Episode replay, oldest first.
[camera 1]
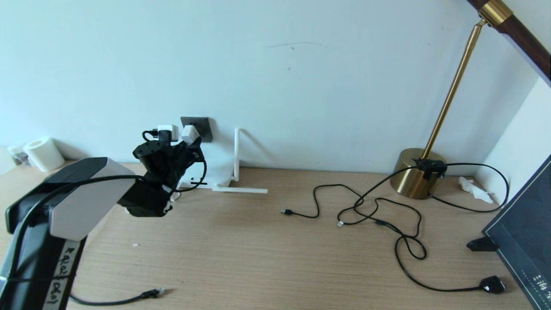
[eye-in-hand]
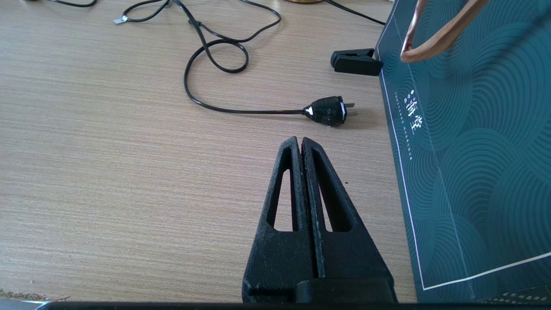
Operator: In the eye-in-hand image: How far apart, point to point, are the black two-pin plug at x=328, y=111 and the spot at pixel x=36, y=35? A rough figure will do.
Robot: Looks like 42 centimetres.
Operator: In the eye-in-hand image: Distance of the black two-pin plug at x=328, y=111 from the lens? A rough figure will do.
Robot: Estimated at 33 centimetres.
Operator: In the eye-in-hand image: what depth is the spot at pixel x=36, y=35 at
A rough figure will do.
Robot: Depth: 38 centimetres.
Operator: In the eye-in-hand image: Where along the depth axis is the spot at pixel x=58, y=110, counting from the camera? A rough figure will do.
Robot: It's roughly 32 centimetres from the lens.
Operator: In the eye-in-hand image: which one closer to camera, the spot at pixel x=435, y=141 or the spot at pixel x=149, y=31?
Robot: The spot at pixel x=435, y=141, by the look of it.
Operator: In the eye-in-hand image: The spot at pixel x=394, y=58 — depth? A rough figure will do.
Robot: Approximately 36 centimetres.
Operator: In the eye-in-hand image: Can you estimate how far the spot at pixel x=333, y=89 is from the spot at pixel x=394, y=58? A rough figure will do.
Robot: Straight line: 9 centimetres.
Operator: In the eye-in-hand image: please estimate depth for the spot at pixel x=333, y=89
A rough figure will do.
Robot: 38 centimetres, roughly.
